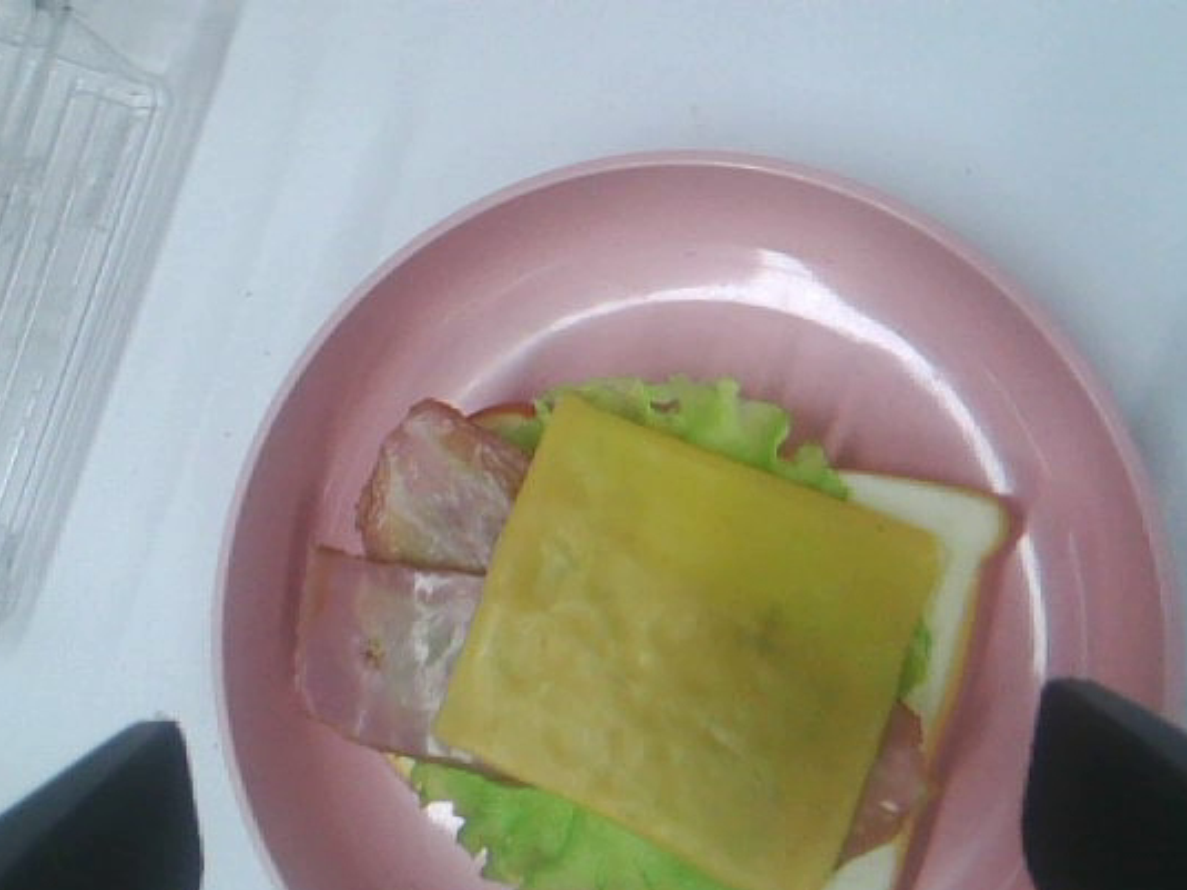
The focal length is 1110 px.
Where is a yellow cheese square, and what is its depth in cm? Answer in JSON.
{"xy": [695, 620], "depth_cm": 22.0}
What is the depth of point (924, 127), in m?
0.257
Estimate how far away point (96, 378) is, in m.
0.319
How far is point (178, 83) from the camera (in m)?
0.317
